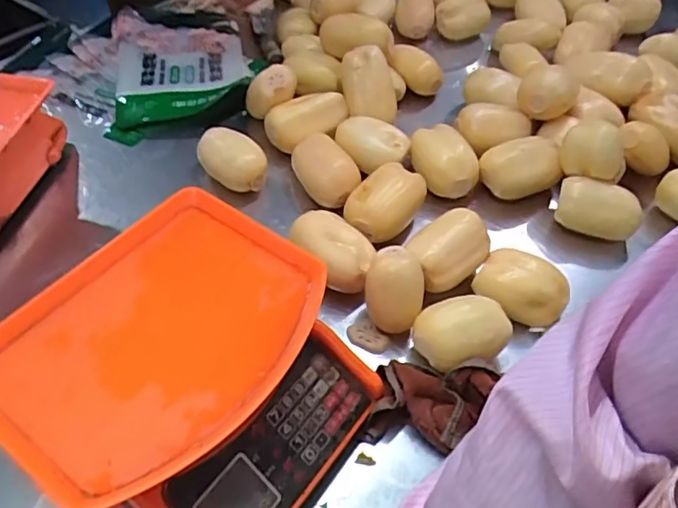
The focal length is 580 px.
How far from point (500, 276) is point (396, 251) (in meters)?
0.126

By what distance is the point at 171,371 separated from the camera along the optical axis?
488 millimetres

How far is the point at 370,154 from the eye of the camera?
0.773 meters

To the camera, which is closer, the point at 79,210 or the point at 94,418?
the point at 94,418

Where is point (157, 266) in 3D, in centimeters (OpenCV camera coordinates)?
(-17.4, 1.2, 54.6)

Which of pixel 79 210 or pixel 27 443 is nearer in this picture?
pixel 27 443

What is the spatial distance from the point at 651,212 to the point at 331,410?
51.5 cm

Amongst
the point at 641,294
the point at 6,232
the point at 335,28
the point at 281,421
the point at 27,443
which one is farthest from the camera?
the point at 335,28

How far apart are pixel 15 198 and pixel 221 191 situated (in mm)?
256

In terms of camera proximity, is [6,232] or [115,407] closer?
[115,407]

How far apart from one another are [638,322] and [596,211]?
0.428 m

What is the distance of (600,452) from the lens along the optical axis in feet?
1.081

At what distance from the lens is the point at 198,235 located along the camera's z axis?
568 mm

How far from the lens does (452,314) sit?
588 mm

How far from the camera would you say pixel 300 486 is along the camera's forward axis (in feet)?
1.634

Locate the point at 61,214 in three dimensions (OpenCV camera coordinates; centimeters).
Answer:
(-36.1, -5.1, 74.0)

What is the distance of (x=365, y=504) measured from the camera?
1.707 ft

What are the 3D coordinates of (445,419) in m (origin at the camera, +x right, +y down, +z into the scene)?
(0.102, 0.160, 0.563)

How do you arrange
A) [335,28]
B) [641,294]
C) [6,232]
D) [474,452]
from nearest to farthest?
[641,294] < [474,452] < [6,232] < [335,28]

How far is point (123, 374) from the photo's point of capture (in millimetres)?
482

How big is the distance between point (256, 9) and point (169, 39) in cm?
19.3

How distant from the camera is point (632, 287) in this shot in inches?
13.27

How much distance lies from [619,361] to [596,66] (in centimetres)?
65.6
